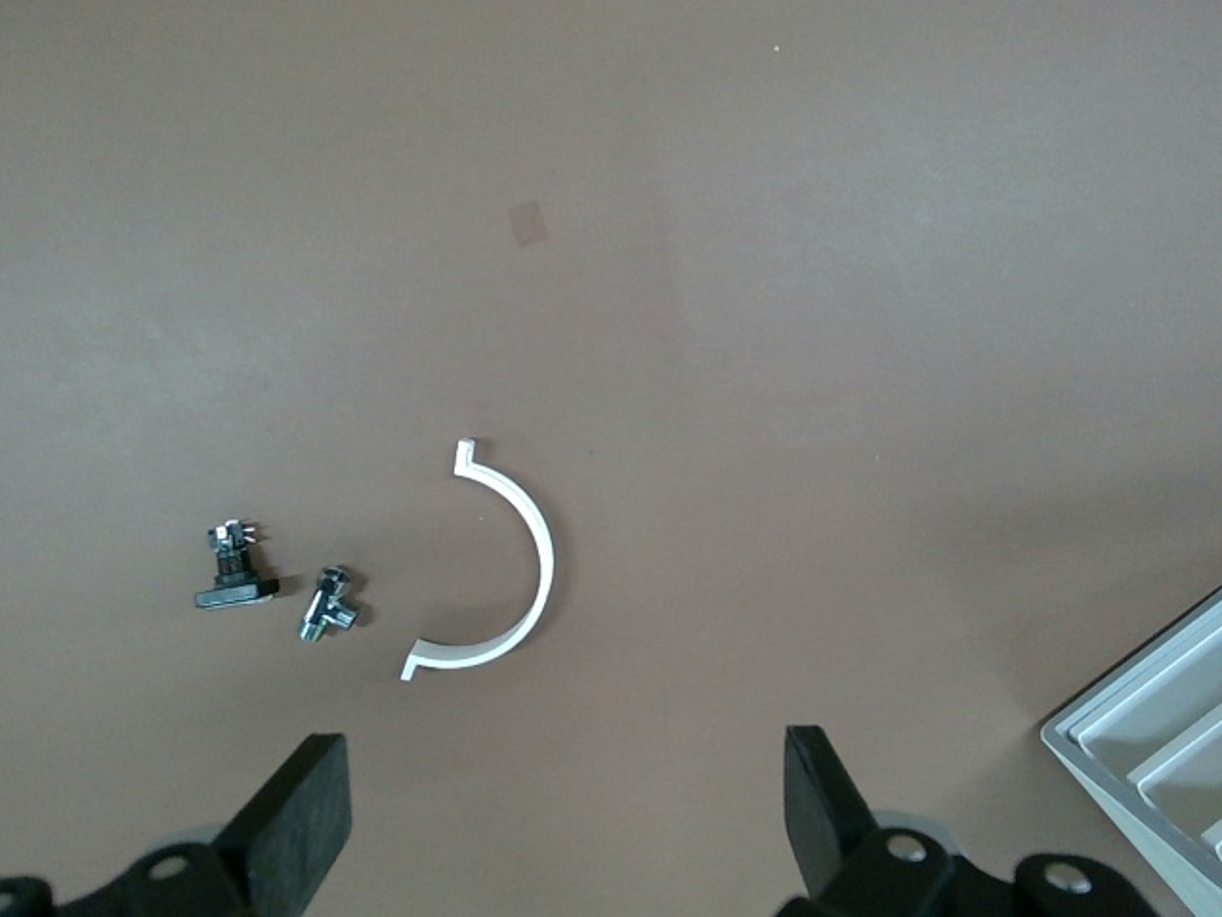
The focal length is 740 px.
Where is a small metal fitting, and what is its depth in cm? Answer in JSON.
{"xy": [329, 612], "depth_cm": 56.8}
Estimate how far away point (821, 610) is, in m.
0.58
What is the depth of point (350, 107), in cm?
52.9
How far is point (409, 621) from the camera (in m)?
0.58
